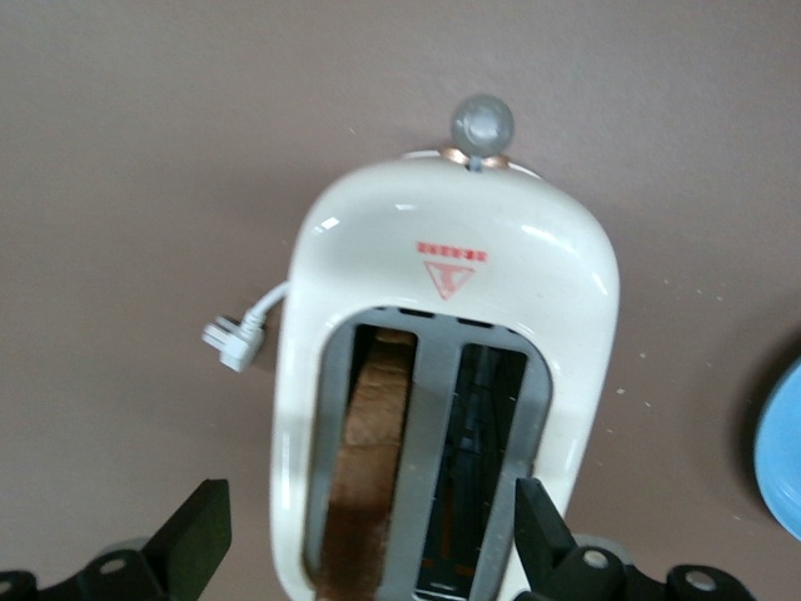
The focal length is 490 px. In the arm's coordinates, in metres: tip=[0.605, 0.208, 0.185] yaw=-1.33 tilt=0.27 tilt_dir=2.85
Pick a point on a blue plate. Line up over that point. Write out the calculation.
Blue plate: at (777, 453)
Spot straight below the gripper: (388, 439)
Offset right in the picture ≈ 0.242 m
Offset up in the picture ≈ -0.092 m
Picture right, in the arm's axes = (cos(yaw), sin(yaw)) = (cos(-1.33), sin(-1.33)) = (0.238, -0.971)
Picture up, in the arm's axes = (-sin(yaw), cos(yaw)) = (0.971, 0.238)
Move = offset right × picture right + offset up × picture up = 0.242 × (0.238, -0.971) + (-0.092) × (0.971, 0.238) = (-0.032, -0.257) m
Target = tip + move = (0.605, 0.208) + (-0.032, -0.257) = (0.573, -0.049) m
Distance to move = √((-0.032)² + (-0.257)²) = 0.259 m
Lined up before the move (within 0.02 m)? 0.259 ≥ 0.02, so no
